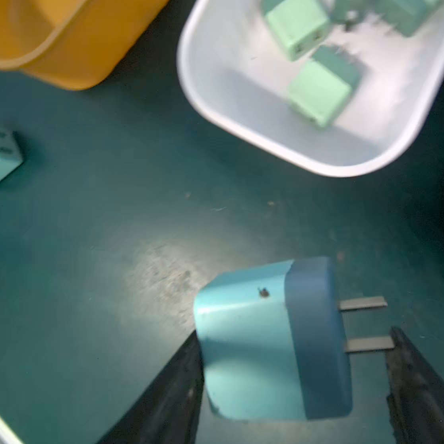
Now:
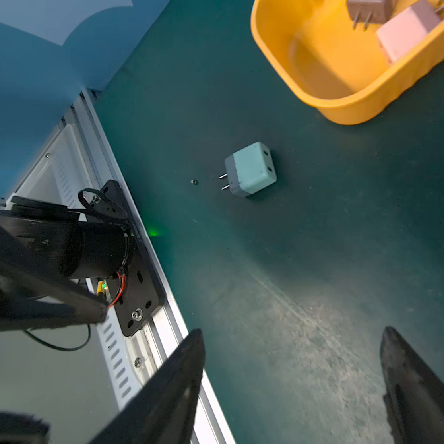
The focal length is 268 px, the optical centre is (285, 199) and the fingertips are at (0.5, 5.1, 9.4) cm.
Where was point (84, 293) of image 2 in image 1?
out of view
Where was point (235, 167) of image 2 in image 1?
out of view
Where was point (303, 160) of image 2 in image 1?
[51, 135]
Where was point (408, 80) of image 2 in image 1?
[127, 34]
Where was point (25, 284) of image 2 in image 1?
out of view
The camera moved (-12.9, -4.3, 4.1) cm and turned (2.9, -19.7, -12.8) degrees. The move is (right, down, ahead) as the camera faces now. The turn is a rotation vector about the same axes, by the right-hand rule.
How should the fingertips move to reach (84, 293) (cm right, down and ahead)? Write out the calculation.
Match in image 1: out of view, so can't triangulate
Depth ~ 14.2 cm
Right of the camera ~ -10.7 cm
Down from the camera ~ 4.7 cm
From the fingertips = (right, down, depth) - fingertips = (-10.7, 4.7, 14.2) - (0.5, 5.1, 9.4) = (-11.2, -0.4, 4.8) cm
If I closed now, would that point be between the fingertips? no
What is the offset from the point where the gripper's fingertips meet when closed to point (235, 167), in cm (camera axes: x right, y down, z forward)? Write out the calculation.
Match in image 1: out of view, so can't triangulate
Depth ~ 28.0 cm
Right of the camera ~ -5.2 cm
Down from the camera ~ -3.1 cm
From the fingertips = (right, down, depth) - fingertips = (-5.2, -3.1, 28.0) - (0.5, 5.1, 9.4) = (-5.7, -8.2, 18.6) cm
If I closed now, would that point be between the fingertips? no
